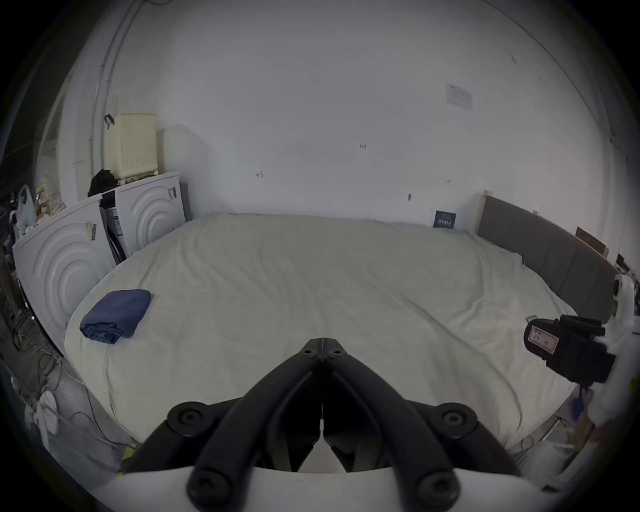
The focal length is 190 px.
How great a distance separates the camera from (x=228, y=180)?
1144 millimetres

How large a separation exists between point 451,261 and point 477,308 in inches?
11.94

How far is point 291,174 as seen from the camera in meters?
1.110

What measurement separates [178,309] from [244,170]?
1.019 metres

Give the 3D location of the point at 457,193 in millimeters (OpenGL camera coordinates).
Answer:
(952, 436, -1051)

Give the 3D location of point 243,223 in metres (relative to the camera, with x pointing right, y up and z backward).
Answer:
(-0.416, 0.177, -0.964)

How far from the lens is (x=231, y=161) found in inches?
42.69

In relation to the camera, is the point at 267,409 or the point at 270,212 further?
the point at 270,212

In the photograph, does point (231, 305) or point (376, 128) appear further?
point (376, 128)

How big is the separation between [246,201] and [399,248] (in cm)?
101.3

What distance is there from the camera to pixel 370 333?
1.256ft

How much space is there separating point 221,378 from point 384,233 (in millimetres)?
909

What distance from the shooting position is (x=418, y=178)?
1.049 metres

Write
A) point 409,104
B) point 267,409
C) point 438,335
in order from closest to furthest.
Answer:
point 267,409
point 438,335
point 409,104

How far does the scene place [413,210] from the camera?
114.4cm

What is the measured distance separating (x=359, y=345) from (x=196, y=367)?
0.327m

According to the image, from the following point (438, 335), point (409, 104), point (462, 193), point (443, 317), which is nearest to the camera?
point (438, 335)

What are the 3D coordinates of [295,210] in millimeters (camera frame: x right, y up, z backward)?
(-165, 302, -1211)

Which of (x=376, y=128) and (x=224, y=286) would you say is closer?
(x=224, y=286)

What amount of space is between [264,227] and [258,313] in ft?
1.897

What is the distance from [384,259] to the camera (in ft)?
2.195

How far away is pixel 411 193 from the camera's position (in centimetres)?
109.6

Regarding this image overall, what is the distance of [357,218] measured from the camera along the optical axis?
120.1cm
